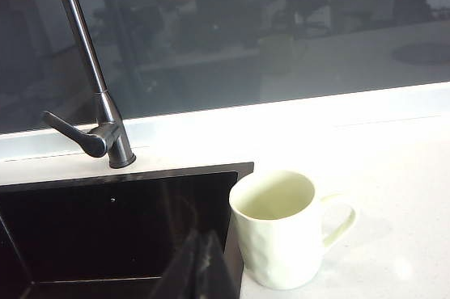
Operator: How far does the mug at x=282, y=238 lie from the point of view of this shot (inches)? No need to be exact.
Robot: 13
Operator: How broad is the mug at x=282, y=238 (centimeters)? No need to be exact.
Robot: 12
